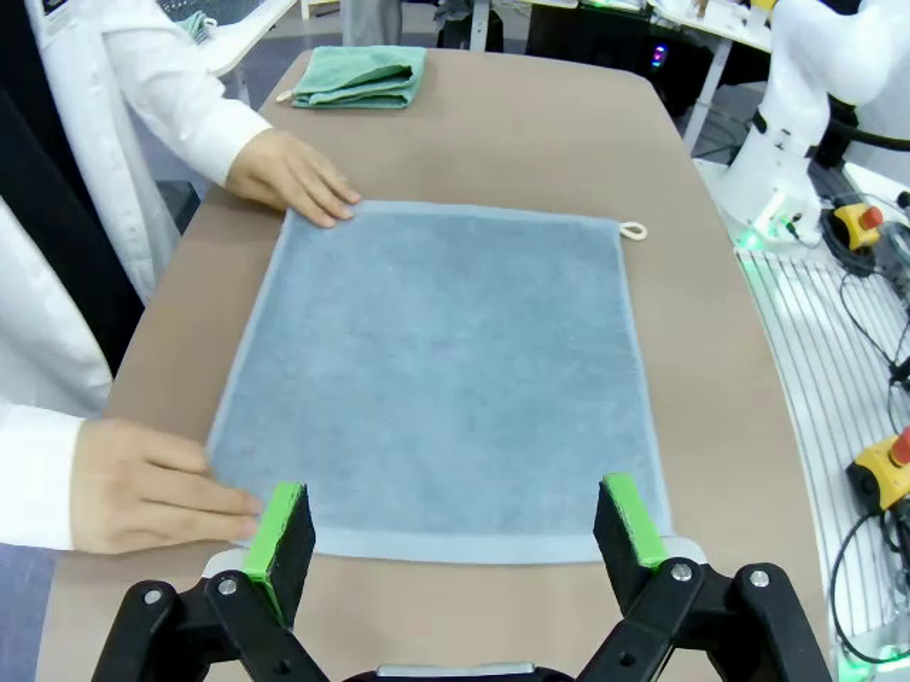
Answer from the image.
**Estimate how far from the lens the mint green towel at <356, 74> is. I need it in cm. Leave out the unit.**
65.5

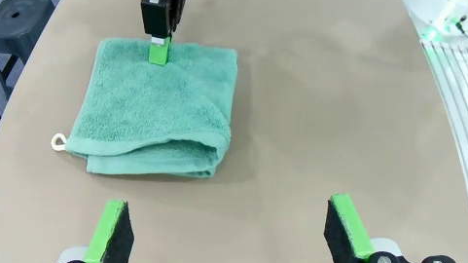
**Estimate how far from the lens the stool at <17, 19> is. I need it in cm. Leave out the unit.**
117.0

